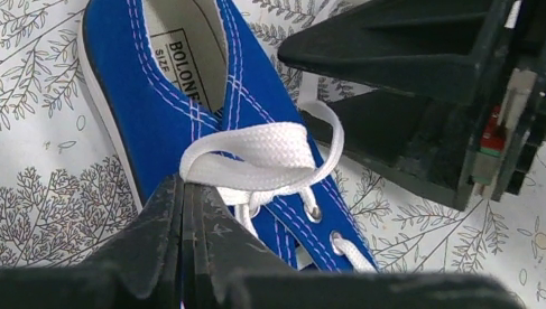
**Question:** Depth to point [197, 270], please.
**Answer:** 7.6 cm

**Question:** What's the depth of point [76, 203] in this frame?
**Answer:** 20.5 cm

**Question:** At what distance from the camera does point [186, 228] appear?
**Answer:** 9.8 cm

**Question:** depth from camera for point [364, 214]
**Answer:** 25.8 cm

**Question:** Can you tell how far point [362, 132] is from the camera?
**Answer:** 24.4 cm

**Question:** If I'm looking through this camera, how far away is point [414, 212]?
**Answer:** 26.9 cm

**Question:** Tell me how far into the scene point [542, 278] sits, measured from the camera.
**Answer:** 28.8 cm

